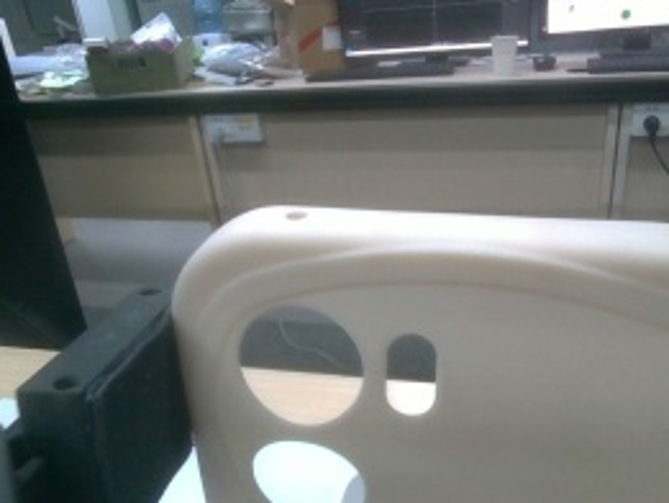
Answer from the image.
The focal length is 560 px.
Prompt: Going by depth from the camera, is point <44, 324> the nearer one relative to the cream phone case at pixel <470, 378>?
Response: No

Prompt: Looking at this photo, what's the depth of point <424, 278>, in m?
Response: 0.070 meters

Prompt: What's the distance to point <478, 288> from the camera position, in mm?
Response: 69 millimeters

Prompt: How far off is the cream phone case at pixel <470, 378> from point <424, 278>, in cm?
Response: 1.5 centimeters

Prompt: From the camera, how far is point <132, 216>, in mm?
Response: 1970 millimeters

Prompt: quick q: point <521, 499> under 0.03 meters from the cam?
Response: No

